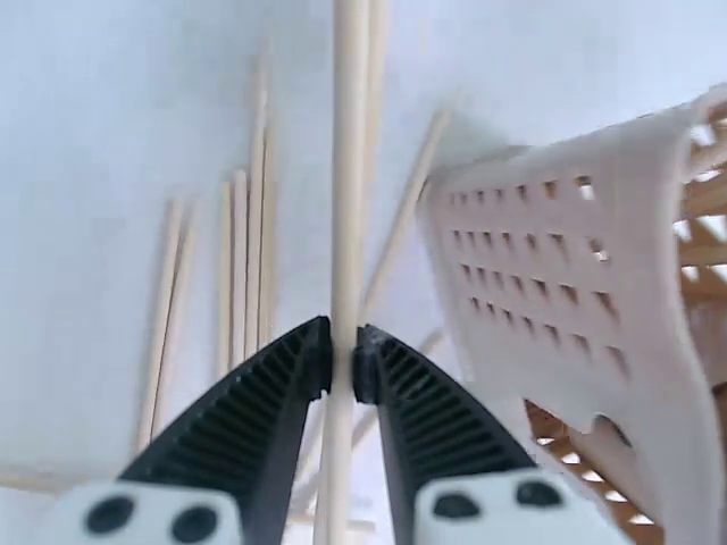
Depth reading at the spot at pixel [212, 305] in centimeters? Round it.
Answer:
around 24 cm
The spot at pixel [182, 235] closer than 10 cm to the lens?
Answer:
nope
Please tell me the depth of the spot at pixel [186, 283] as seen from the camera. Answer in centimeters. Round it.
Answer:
around 24 cm
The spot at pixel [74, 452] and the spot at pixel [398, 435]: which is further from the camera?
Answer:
the spot at pixel [74, 452]
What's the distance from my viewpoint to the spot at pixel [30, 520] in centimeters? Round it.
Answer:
around 23 cm
